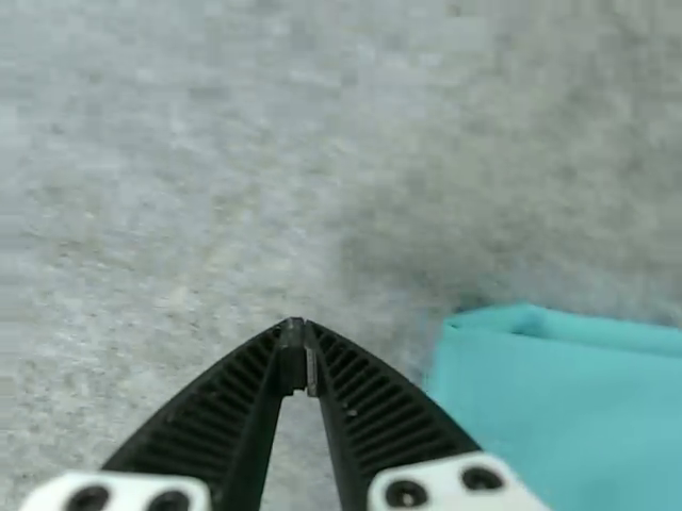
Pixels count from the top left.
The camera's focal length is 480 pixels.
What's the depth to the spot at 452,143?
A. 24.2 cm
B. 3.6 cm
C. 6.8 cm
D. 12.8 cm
D.
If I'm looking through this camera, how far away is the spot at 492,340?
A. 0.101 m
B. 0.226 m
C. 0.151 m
C.
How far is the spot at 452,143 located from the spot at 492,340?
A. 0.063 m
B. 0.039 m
A.
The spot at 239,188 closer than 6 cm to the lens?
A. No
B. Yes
A.
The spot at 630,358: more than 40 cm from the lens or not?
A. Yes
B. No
B.
